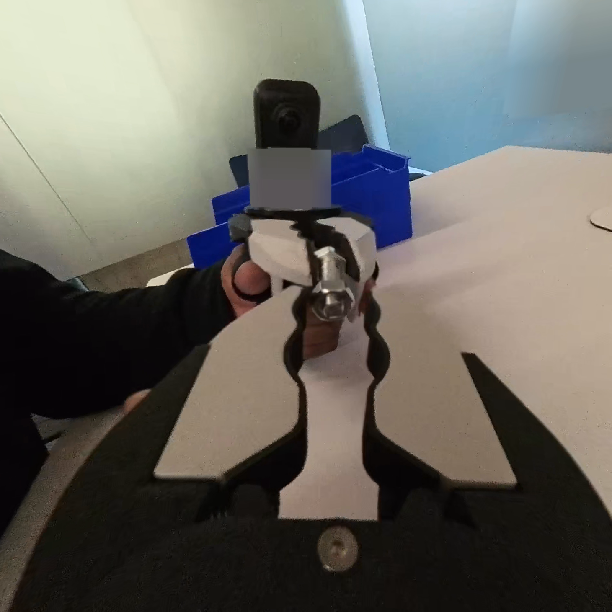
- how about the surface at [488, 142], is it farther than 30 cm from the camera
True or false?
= true
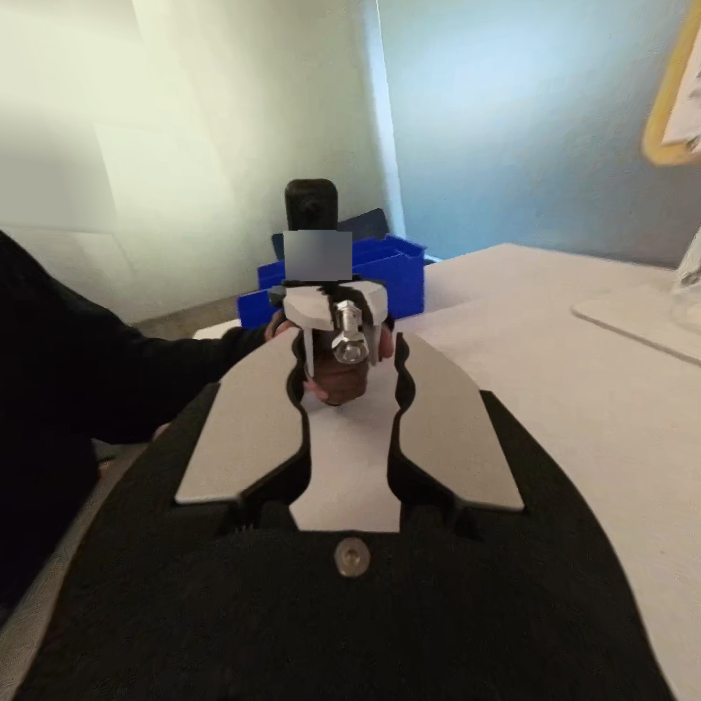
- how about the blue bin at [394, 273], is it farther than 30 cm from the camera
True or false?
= true
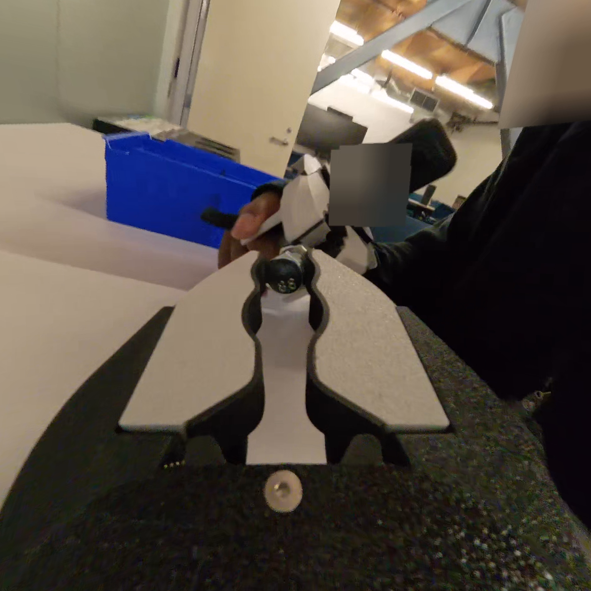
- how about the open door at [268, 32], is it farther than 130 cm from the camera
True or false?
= true
